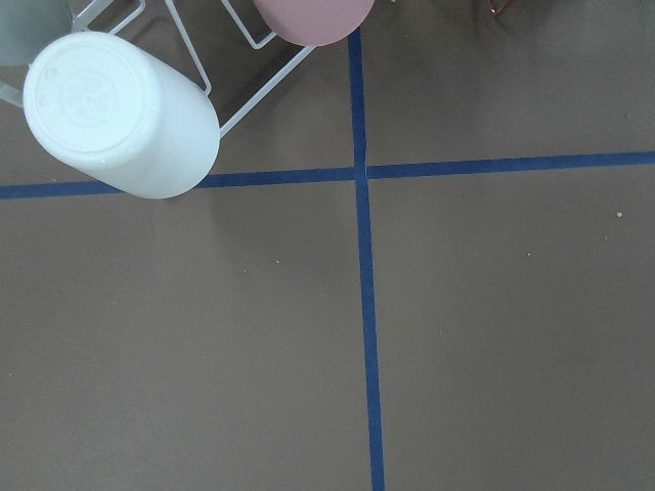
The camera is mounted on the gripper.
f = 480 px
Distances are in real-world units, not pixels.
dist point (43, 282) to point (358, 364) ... 0.245 meters
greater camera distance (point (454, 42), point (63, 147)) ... point (454, 42)
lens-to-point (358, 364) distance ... 0.364 meters
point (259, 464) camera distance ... 0.365 meters
